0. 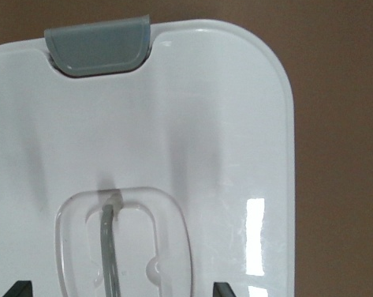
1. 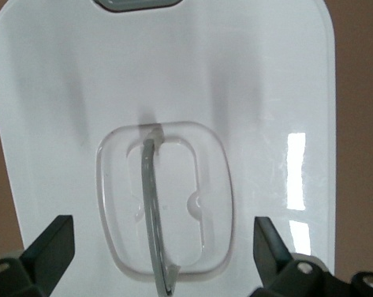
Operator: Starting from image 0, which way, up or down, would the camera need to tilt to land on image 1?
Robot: down
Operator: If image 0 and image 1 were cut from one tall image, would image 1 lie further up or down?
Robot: down
